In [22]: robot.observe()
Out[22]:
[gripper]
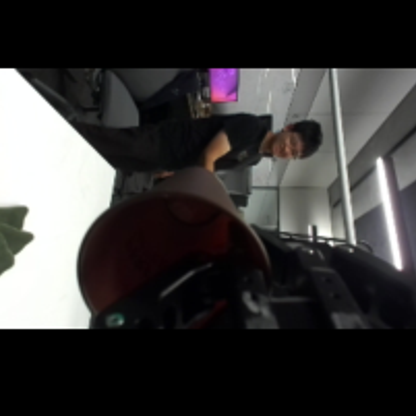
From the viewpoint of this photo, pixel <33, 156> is 1.4 ft away.
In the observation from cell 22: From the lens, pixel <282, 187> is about 12.1 ft away.
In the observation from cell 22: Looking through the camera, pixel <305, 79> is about 7.4 ft away.
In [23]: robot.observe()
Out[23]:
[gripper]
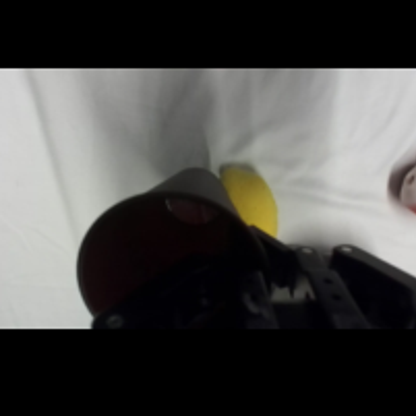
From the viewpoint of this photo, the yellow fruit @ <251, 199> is 0.9 ft away.
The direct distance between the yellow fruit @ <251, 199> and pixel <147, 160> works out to 0.4 ft.
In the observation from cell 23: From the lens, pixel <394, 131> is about 1.0 ft away.
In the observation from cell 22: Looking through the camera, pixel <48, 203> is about 1.6 ft away.
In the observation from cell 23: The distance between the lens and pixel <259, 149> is 0.9 ft.
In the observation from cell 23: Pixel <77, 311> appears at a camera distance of 1.1 ft.
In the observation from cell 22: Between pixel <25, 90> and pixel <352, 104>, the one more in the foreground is pixel <25, 90>.
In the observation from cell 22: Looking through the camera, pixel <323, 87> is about 7.5 ft away.
